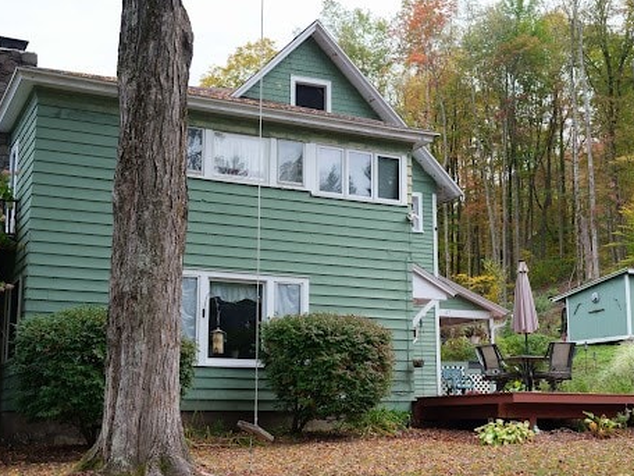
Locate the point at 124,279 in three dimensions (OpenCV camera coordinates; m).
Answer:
(-1.65, 0.35, 6.99)

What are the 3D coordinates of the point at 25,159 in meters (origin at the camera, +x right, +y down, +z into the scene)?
(-4.36, -1.18, 12.29)

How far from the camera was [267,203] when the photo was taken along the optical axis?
12.8 meters

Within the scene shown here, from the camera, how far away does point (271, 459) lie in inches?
354

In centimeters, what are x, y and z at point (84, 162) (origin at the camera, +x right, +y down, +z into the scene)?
(-336, -109, 1181)

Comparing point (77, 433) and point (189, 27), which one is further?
point (77, 433)

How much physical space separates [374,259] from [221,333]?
295cm

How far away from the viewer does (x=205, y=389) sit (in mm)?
11972

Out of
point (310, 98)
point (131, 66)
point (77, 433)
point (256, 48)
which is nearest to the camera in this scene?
point (131, 66)

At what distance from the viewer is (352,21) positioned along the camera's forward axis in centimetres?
3491

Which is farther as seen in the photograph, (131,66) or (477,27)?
(477,27)

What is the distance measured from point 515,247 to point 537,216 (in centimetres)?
407

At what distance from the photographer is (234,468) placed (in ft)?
26.3

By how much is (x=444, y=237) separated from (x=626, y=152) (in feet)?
28.8

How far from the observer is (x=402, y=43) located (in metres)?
32.2

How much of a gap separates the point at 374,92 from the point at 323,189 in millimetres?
2669

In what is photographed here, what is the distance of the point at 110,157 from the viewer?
11925 mm

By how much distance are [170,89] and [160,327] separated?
2.12 m

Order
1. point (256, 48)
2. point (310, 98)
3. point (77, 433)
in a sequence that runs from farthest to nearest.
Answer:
point (256, 48) → point (310, 98) → point (77, 433)

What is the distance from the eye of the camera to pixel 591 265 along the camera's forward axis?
2992 centimetres

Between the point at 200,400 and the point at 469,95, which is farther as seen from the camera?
the point at 469,95

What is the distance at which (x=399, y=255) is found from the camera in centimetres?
1366

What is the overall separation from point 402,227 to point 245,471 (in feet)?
22.4
